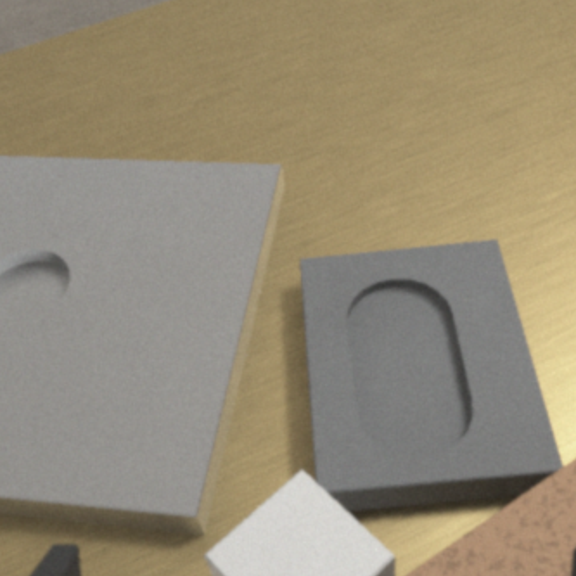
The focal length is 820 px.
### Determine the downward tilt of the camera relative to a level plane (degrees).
49

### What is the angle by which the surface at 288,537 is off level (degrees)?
0

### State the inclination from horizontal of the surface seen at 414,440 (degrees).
0

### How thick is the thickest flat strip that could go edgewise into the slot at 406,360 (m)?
0.04

